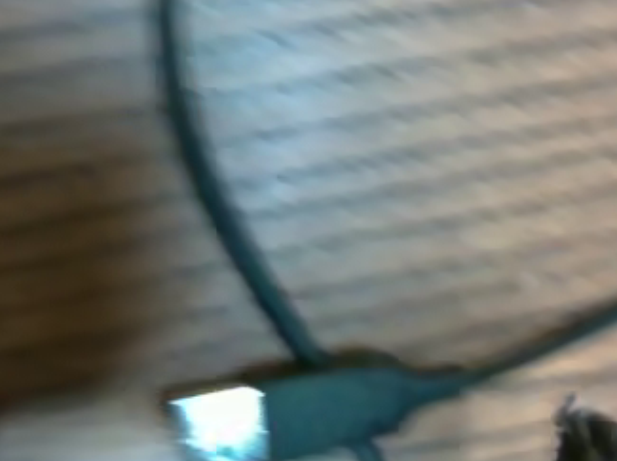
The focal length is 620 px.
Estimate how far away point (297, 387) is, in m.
0.11
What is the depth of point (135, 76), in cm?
9.8
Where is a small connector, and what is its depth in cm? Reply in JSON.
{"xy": [270, 422], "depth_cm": 10.9}
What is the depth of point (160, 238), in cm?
10.2
